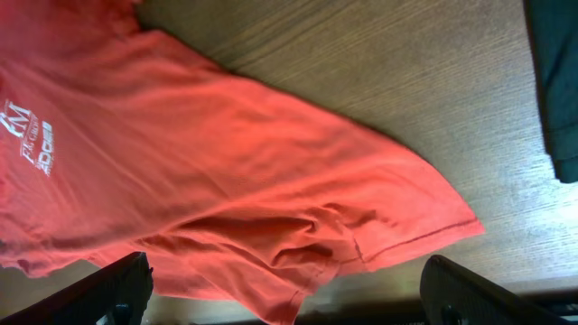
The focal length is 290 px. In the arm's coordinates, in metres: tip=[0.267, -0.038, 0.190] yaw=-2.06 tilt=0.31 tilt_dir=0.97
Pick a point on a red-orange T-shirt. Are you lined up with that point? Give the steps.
Red-orange T-shirt: at (172, 162)
Where the gripper would land: (354, 120)
Offset right in the picture: about -0.210 m
Offset up in the picture: about -0.069 m
Picture right, in the arm's axes = (cos(yaw), sin(yaw)) = (cos(-2.06), sin(-2.06)) = (-0.470, -0.883)
Picture up, in the arm's axes = (-sin(yaw), cos(yaw)) = (0.883, -0.470)
Move = offset right * picture right + offset up * picture up = -0.210 * (-0.470, -0.883) + (-0.069) * (0.883, -0.470) = (0.038, 0.218) m
Goal = tip + move = (0.267, -0.038) + (0.038, 0.218) = (0.305, 0.180) m
Distance to move = sqrt(0.038^2 + 0.218^2) = 0.221 m
Lined up (within 0.02 m)? 0.221 >= 0.02, so no
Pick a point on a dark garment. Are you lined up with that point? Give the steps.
Dark garment: at (554, 43)
Where the gripper would land: (354, 120)
Offset right in the picture: about 0.132 m
Offset up in the picture: about 0.068 m
Picture right, in the arm's axes = (cos(yaw), sin(yaw)) = (cos(-2.06), sin(-2.06)) = (-0.470, -0.883)
Picture up, in the arm's axes = (-sin(yaw), cos(yaw)) = (0.883, -0.470)
Move = offset right * picture right + offset up * picture up = 0.132 * (-0.470, -0.883) + 0.068 * (0.883, -0.470) = (-0.002, -0.149) m
Goal = tip + move = (0.267, -0.038) + (-0.002, -0.149) = (0.265, -0.187) m
Distance to move = sqrt((-0.002)^2 + (-0.149)^2) = 0.149 m
Lined up (within 0.02 m)? 0.149 >= 0.02, so no
